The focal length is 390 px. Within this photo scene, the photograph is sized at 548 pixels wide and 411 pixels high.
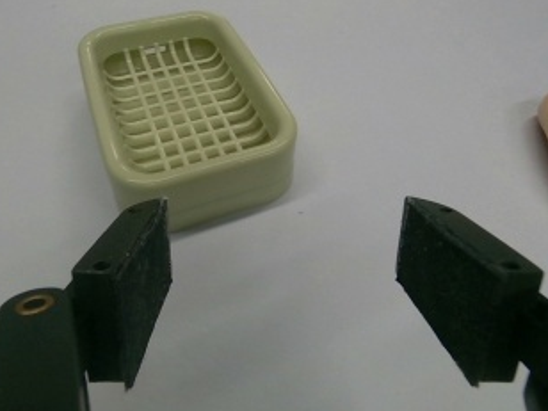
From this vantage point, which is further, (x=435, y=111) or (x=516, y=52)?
(x=516, y=52)

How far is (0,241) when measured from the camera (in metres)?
0.16

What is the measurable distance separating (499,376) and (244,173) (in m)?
0.11

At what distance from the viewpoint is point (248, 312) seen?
0.15m

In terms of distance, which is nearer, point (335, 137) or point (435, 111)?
point (335, 137)

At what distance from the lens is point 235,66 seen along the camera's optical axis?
8.10 inches

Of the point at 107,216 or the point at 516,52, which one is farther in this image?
the point at 516,52

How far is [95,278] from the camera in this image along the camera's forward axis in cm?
6.5

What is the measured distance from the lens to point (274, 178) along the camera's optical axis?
0.18 meters

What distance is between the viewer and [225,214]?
0.18 metres

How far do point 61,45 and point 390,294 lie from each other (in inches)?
9.98

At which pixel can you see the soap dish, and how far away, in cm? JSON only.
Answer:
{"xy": [187, 114], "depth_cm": 19.4}

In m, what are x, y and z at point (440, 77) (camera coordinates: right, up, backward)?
(0.107, 0.083, -0.257)

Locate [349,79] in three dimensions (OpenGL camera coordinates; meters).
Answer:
(0.047, 0.080, -0.248)

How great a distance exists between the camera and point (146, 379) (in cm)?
13.5

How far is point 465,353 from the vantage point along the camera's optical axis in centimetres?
7.9

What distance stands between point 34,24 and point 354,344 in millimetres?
292

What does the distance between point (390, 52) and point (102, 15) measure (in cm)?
20.8
